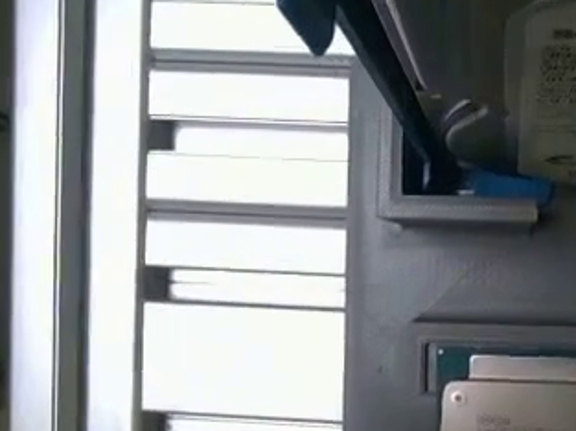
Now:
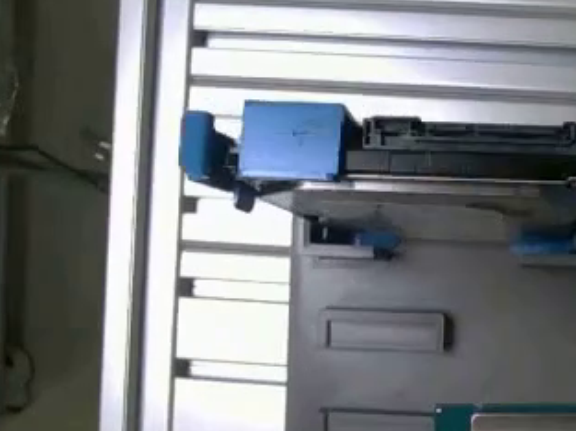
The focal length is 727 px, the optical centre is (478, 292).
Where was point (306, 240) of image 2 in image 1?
[394, 188]
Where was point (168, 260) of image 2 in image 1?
[123, 236]
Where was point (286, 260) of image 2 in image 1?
[338, 233]
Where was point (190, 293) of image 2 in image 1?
[165, 294]
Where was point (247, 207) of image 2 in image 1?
[315, 28]
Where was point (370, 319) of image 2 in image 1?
[504, 340]
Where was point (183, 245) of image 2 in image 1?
[148, 209]
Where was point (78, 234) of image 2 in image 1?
hidden
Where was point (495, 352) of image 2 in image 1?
out of view
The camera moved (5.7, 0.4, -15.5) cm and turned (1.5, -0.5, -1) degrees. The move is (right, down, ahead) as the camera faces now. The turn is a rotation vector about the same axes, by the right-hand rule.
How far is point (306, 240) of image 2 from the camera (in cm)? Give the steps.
Same point in image 1: (394, 188)
Lens distortion: small
Without the rotation = (394, 188) rotated by (-1.5, 0.5, 1) degrees = (402, 206)
Disparity in x = 402 - 306 = 96 px
Pixels from centre = 402 - 478 = -76 px
Depth = (focal length * move right - pixels from centre * move ahead) / disparity = (727 * 5.7 - (-76) * (-15.5)) / 96 = (4143.9 - 1178) / 96 = 2965.9 / 96 = 30.9 cm
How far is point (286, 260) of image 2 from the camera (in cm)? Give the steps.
Same point in image 1: (338, 233)
Lens distortion: small
Without the rotation = (338, 233) rotated by (-1.5, 0.5, 1) degrees = (346, 250)
Disparity in x = 346 - 286 = 60 px
Pixels from centre = 346 - 478 = -132 px
Depth = (focal length * move right - pixels from centre * move ahead) / disparity = (727 * 5.7 - (-132) * (-15.5)) / 60 = (4143.9 - 2046) / 60 = 2097.9 / 60 = 35.0 cm
